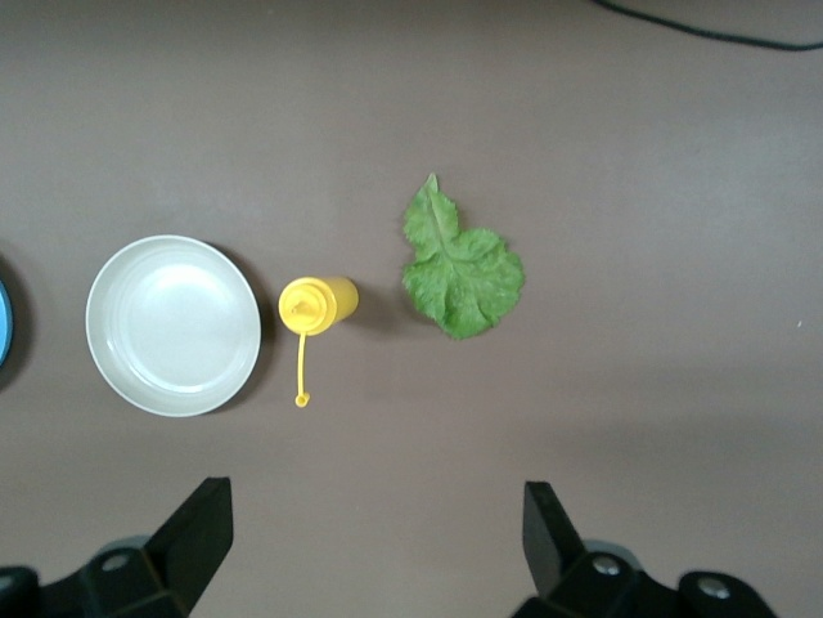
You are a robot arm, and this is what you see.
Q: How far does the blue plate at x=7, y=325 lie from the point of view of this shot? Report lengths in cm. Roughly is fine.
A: 55 centimetres
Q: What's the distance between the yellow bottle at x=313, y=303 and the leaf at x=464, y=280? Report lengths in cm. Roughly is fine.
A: 19 centimetres
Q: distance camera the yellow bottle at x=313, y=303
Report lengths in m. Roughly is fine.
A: 0.40 metres
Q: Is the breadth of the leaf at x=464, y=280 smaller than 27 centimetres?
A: yes
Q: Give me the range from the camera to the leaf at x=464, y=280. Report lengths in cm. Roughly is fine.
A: 52 centimetres
